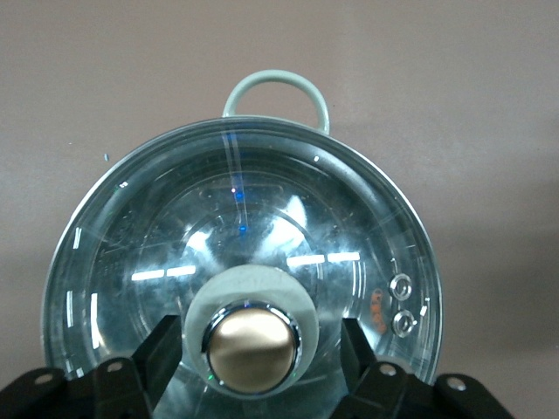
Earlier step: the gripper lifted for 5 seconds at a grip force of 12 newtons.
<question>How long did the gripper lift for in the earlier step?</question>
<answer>5 seconds</answer>
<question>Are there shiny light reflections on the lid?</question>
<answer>Yes, several bright ones.</answer>
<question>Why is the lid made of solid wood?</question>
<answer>It isn't wood; the lid is clear and see-through, like glass.</answer>
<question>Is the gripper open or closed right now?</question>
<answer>The gripper is open, with its two black fingers apart.</answer>
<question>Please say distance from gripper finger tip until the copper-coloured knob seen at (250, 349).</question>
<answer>1.7 centimeters</answer>
